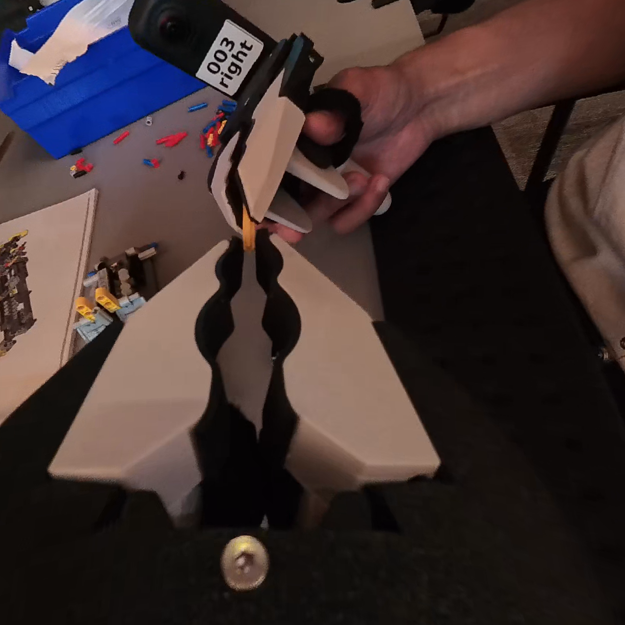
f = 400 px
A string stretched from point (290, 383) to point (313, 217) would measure 0.19 m.
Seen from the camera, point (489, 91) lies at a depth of 0.30 m.
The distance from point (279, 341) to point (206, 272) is 0.03 m.
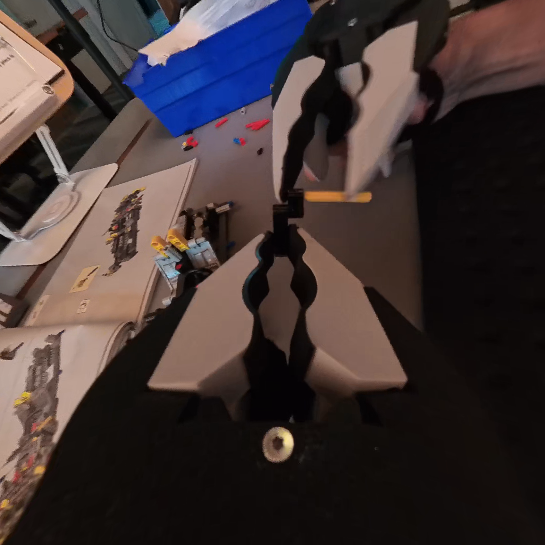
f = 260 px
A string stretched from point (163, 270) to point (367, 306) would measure 0.21 m.
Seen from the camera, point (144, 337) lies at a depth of 0.08 m.
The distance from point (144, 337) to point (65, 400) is 0.23 m.
